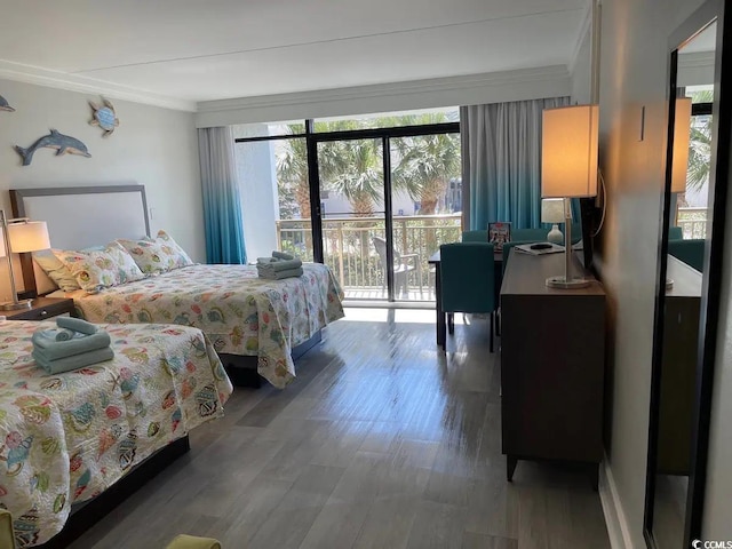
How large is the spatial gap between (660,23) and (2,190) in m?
4.42

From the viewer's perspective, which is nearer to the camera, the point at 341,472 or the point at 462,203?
the point at 341,472

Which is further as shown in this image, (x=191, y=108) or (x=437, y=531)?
(x=191, y=108)

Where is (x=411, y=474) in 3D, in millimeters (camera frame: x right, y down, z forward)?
(221, 979, 2600)

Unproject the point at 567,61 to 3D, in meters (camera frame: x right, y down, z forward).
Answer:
(1.81, -1.91, 4.75)

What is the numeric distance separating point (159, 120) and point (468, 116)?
329 cm

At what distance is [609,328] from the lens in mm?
2342

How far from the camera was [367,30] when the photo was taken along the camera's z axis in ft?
11.5

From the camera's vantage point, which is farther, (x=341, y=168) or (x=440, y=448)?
(x=341, y=168)

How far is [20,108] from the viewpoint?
4.15 meters

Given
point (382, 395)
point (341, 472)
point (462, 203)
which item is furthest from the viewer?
point (462, 203)

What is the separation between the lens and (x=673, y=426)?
1241 millimetres

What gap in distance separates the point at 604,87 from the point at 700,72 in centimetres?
164

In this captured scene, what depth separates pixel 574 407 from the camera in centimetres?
234

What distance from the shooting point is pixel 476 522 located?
2.21 meters

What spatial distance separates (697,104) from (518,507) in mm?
1818

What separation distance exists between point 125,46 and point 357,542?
3.49 meters

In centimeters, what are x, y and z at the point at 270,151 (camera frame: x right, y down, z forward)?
(-117, -150, 648)

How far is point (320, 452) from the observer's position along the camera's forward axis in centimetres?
286

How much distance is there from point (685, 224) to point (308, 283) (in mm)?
3434

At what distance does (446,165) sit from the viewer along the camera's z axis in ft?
19.0

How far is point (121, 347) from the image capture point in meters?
2.61

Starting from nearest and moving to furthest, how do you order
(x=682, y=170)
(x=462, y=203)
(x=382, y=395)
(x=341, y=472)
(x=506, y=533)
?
(x=682, y=170) → (x=506, y=533) → (x=341, y=472) → (x=382, y=395) → (x=462, y=203)
